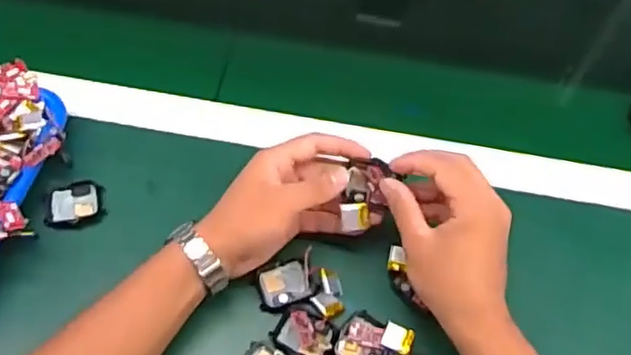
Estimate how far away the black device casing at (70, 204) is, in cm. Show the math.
Edges: (47, 204), (102, 204)
Real size: about 4.7 cm
Size in pixels = 102 - 47 = 55 px
Focal length: about 630 px
Distance from the camera = focal length * real size / size in pixels = 630 * 4.7 / 55 = 53.8 cm
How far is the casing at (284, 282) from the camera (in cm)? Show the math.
Edges: (257, 285), (312, 285)
Real size: about 4.4 cm
Size in pixels = 312 - 257 = 55 px
Distance from the camera = focal length * real size / size in pixels = 630 * 4.4 / 55 = 50.4 cm
